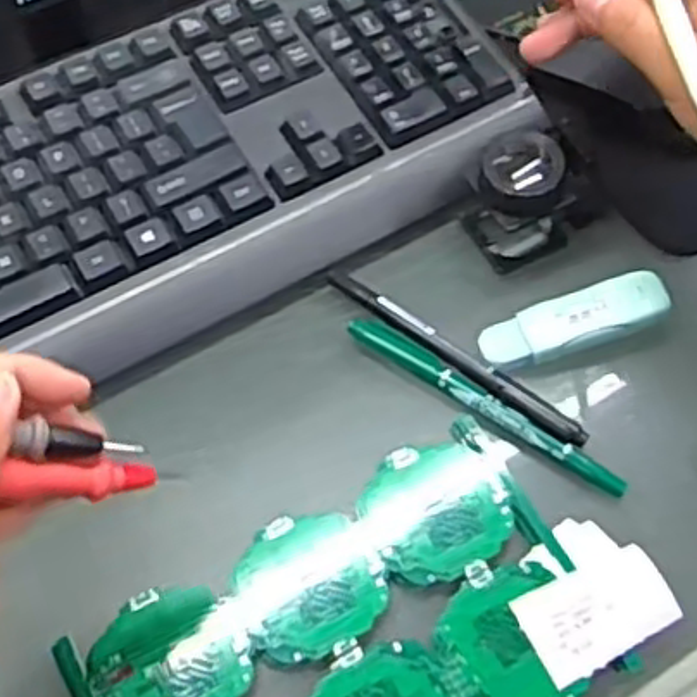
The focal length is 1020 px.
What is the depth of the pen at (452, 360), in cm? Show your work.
Opposite edges: (329, 275), (587, 443)
True span across the view ≈ 13.6 cm
Span in the image = √((587 - 329)² + (443 - 275)²) = 308 px
Depth = focal length · true span / span in the image = 1020 · 13.6 / 308 = 45.0 cm
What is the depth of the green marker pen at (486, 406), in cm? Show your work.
Opposite edges: (351, 321), (623, 496)
True span across the view ≈ 14.0 cm
Span in the image = √((623 - 351)² + (496 - 321)²) = 323 px
Depth = focal length · true span / span in the image = 1020 · 14.0 / 323 = 44.2 cm
